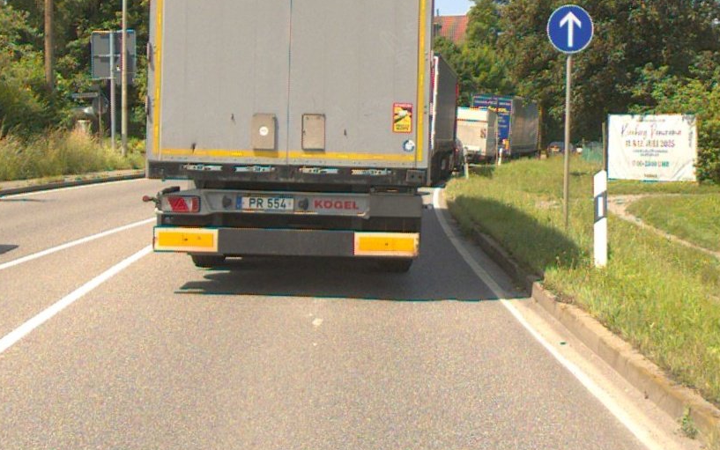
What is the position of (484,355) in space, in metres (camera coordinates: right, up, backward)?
(0.84, -0.84, -9.77)

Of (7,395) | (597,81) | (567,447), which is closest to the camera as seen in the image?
(567,447)

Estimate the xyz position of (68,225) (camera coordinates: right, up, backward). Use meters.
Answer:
(-4.23, -0.01, -20.61)

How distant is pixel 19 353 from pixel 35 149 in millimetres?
26105

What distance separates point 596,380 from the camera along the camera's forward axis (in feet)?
29.0

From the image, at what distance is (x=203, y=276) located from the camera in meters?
14.4

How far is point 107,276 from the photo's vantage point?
14130mm

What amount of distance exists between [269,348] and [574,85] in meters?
35.6

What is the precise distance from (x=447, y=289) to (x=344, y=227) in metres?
1.14

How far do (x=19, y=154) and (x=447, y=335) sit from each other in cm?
2503

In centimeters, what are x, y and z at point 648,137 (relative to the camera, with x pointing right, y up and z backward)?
(803, 231, -3978)

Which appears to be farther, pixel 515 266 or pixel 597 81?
pixel 597 81

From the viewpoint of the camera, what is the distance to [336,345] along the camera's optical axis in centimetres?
1001

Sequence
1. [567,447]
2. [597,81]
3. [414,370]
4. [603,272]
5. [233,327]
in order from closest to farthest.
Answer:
1. [567,447]
2. [414,370]
3. [233,327]
4. [603,272]
5. [597,81]

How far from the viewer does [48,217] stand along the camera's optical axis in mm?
22170

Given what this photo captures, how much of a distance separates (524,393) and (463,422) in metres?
0.90

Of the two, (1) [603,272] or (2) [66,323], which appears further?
(1) [603,272]

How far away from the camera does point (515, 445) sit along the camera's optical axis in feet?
23.0

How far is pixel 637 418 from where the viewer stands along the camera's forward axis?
7.75 metres

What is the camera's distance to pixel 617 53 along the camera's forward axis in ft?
140

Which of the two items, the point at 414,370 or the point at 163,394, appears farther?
the point at 414,370

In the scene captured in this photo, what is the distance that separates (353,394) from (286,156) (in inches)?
183

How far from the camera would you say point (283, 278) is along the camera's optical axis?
1417 cm
